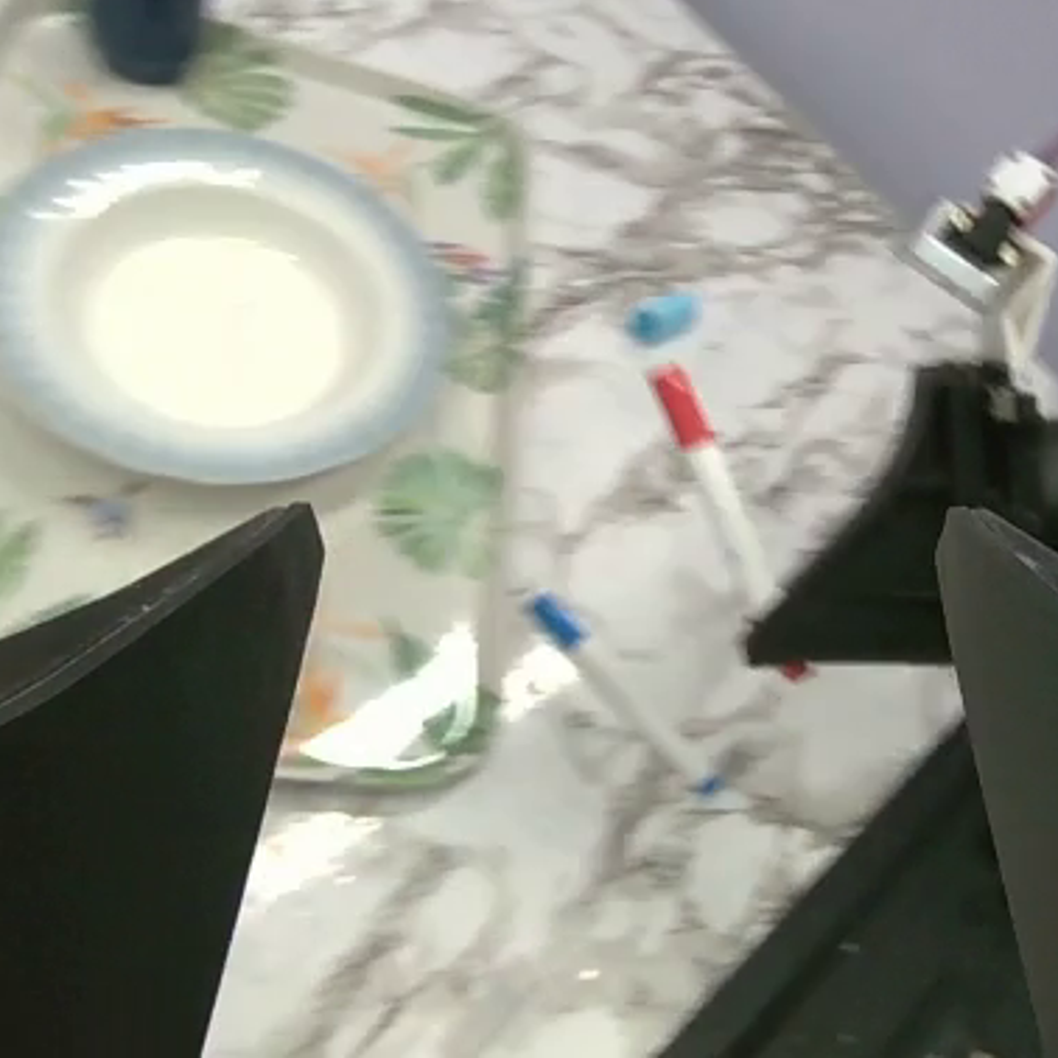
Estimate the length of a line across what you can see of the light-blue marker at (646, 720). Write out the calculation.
Actual size ≈ 12.4 cm
Edges: (533, 597), (712, 793)
Apparent size = √((712 - 533)² + (793 - 597)²) = 265 px
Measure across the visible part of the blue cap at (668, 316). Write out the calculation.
Actual size ≈ 4.7 cm
Edges: (627, 330), (699, 306)
Apparent size = √((699 - 627)² + (330 - 306)²) = 76 px
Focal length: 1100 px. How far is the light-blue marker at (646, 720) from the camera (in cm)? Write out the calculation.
Depth = focal length · actual size / apparent size = 1100 · 12.4 / 265 = 51.5 cm
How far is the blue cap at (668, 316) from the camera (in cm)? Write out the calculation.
Depth = focal length · actual size / apparent size = 1100 · 4.7 / 76 = 68.0 cm
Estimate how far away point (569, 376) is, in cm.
62.6
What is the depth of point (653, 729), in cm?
51.0
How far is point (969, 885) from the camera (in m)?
0.53
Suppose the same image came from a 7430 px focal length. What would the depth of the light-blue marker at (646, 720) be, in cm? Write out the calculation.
Depth = focal length · actual size / apparent size = 7430 · 12.4 / 265 = 347.7 cm
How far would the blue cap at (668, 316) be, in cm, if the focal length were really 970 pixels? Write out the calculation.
Depth = focal length · actual size / apparent size = 970 · 4.7 / 76 = 60.0 cm
